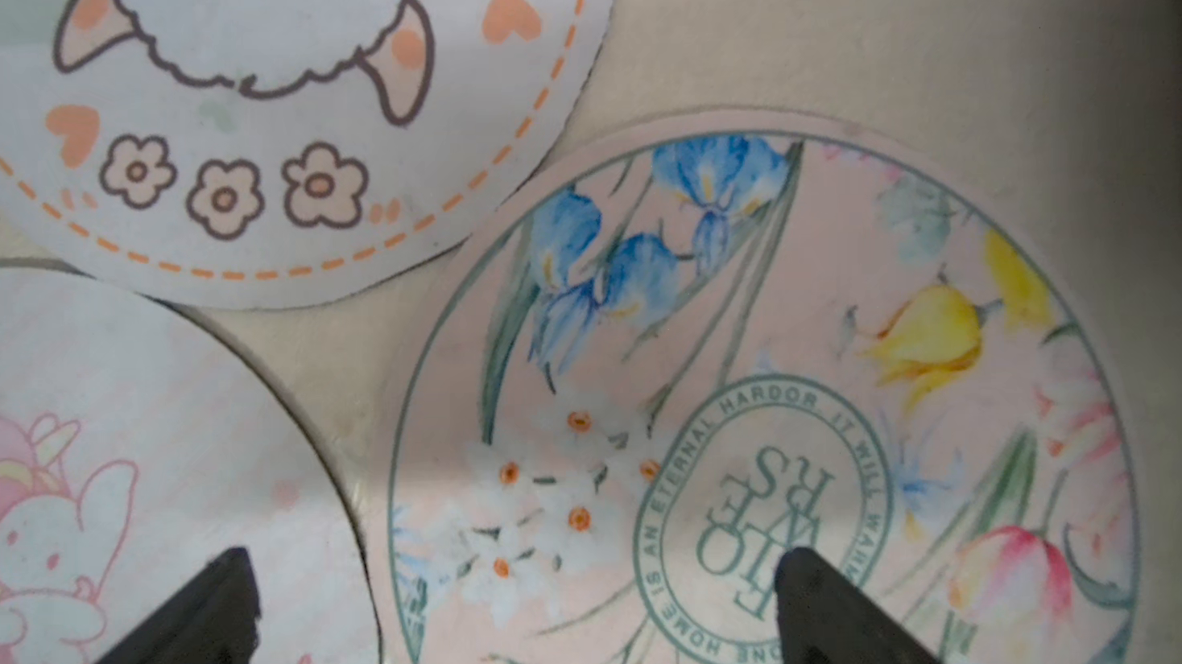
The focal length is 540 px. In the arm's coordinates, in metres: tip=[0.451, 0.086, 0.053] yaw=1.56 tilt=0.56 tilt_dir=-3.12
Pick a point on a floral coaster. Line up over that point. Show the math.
Floral coaster: at (758, 386)
Going straight down, the gripper lands at: (525, 519)
Gap right in the picture ≈ 0.057 m
Gap up in the picture ≈ 0.030 m
Picture right, in the arm's axes = (cos(yaw), sin(yaw)) = (cos(1.56), sin(1.56)) = (0.011, 1.000)
Picture up, in the arm's axes = (-sin(yaw), cos(yaw)) = (-1.000, 0.011)
Move = gap right × picture right + gap up × picture up = 0.057 × (0.011, 1.000) + 0.030 × (-1.000, 0.011) = (-0.029, 0.057) m
New position = tip + move = (0.451, 0.086) + (-0.029, 0.057) = (0.422, 0.143) m
Distance to move = √((-0.029)² + 0.057²) = 0.064 m
Lined up before the move (within 0.02 m)? 0.064 ≥ 0.02, so no
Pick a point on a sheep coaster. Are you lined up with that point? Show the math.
Sheep coaster: at (256, 51)
Going straight down, the gripper lands at: (525, 519)
Gap right in the picture ≈ -0.067 m
Gap up in the picture ≈ 0.105 m
Picture right, in the arm's axes = (cos(yaw), sin(yaw)) = (cos(1.56), sin(1.56)) = (0.011, 1.000)
Picture up, in the arm's axes = (-sin(yaw), cos(yaw)) = (-1.000, 0.011)
Move = gap right × picture right + gap up × picture up = -0.067 × (0.011, 1.000) + 0.105 × (-1.000, 0.011) = (-0.106, -0.066) m
New position = tip + move = (0.451, 0.086) + (-0.106, -0.066) = (0.345, 0.020) m
Distance to move = √((-0.106)² + (-0.066)²) = 0.125 m
Lined up (within 0.02 m)? 0.125 ≥ 0.02, so no
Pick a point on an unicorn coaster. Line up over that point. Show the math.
Unicorn coaster: at (5, 511)
Going straight down, the gripper lands at: (525, 519)
Gap right in the picture ≈ -0.127 m
Gap up in the picture ≈ 0.000 m
Picture right, in the arm's axes = (cos(yaw), sin(yaw)) = (cos(1.56), sin(1.56)) = (0.011, 1.000)
Picture up, in the arm's axes = (-sin(yaw), cos(yaw)) = (-1.000, 0.011)
Move = gap right × picture right + gap up × picture up = -0.127 × (0.011, 1.000) + 0.000 × (-1.000, 0.011) = (-0.001, -0.127) m
New position = tip + move = (0.451, 0.086) + (-0.001, -0.127) = (0.450, -0.041) m
Distance to move = √((-0.001)² + (-0.127)²) = 0.127 m
Lined up before the move (within 0.02 m)? 0.127 ≥ 0.02, so no
